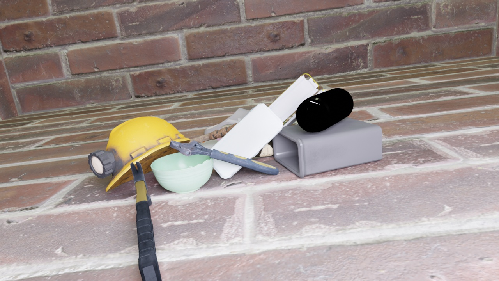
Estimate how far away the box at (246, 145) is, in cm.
95.1
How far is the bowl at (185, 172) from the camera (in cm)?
86.0
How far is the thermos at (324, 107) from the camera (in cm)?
88.1
